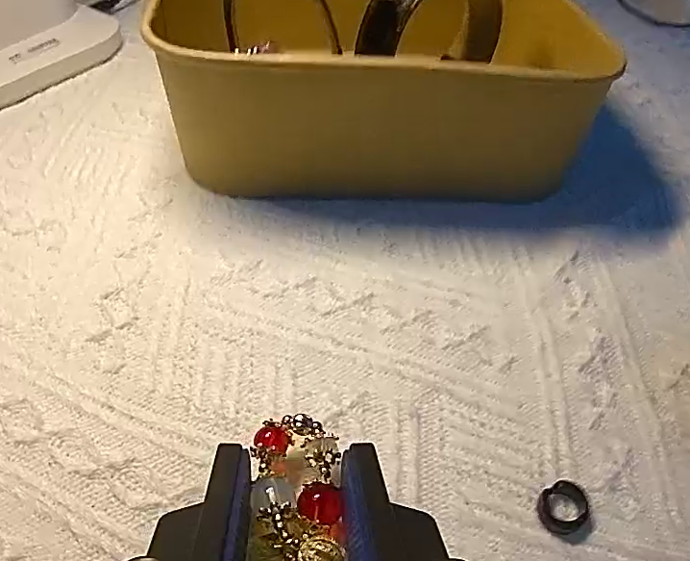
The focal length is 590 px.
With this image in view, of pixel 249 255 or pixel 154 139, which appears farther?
pixel 154 139

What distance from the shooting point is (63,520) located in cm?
11.6

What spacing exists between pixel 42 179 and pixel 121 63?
9.6cm

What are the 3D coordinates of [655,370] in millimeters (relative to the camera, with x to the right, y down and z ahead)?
(94, 26, 160)

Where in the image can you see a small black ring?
(564,504)

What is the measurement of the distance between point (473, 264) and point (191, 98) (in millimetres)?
101

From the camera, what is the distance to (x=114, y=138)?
218 millimetres

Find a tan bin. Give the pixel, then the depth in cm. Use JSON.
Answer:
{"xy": [379, 100], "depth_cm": 16.6}

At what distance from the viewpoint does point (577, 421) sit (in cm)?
14.7

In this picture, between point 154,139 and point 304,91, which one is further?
point 154,139

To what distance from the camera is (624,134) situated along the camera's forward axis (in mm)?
250

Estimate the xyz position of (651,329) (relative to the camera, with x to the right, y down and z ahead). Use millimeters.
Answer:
(98, 15, 171)

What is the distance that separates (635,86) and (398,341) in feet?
0.76

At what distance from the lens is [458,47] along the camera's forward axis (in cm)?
23.3

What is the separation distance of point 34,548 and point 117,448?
32 millimetres

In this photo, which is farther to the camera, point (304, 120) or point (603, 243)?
point (603, 243)

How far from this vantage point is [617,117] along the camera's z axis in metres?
0.26

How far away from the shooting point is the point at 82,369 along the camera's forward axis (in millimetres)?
145

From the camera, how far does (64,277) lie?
16.6 cm
